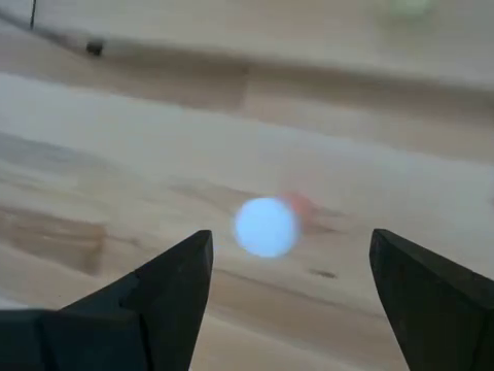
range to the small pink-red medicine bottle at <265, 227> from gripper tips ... 43 millimeters
